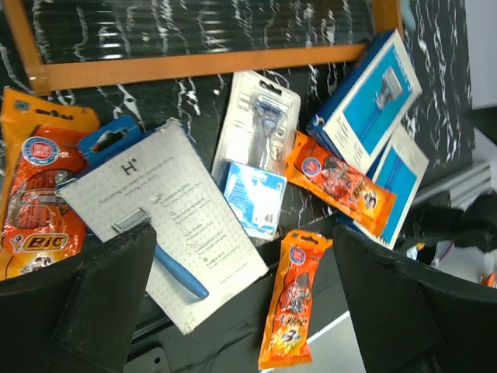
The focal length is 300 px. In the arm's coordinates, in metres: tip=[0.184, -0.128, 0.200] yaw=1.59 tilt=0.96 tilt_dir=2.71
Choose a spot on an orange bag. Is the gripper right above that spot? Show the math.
Orange bag: at (313, 169)
Spot straight below the gripper: (163, 204)
Offset right in the image ≈ 0.205 m
Offset up in the image ≈ 0.038 m
Image right, in the arm's axes = (cos(yaw), sin(yaw)) = (cos(1.59), sin(1.59)) = (-0.019, 1.000)
Image up, in the arm's axes = (-sin(yaw), cos(yaw)) = (-1.000, -0.019)
Move = offset right × image right + offset up × image up = 0.205 × (-0.019, 1.000) + 0.038 × (-1.000, -0.019) = (-0.042, 0.204) m
New position = tip + move = (0.184, -0.128) + (-0.042, 0.204) = (0.142, 0.076) m
Distance to move = √((-0.042)² + 0.204²) = 0.208 m
Lined up (within 0.02 m)? 0.208 ≥ 0.02, so no
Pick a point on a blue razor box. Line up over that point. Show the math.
Blue razor box: at (354, 123)
Spot straight below the gripper: (163, 204)
Offset right in the image ≈ 0.265 m
Offset up in the image ≈ 0.101 m
Image right, in the arm's axes = (cos(yaw), sin(yaw)) = (cos(1.59), sin(1.59)) = (-0.019, 1.000)
Image up, in the arm's axes = (-sin(yaw), cos(yaw)) = (-1.000, -0.019)
Move = offset right × image right + offset up × image up = 0.265 × (-0.019, 1.000) + 0.101 × (-1.000, -0.019) = (-0.106, 0.263) m
New position = tip + move = (0.184, -0.128) + (-0.106, 0.263) = (0.078, 0.135) m
Distance to move = √((-0.106)² + 0.263²) = 0.284 m
Already lined up (within 0.02 m)? 0.284 ≥ 0.02, so no
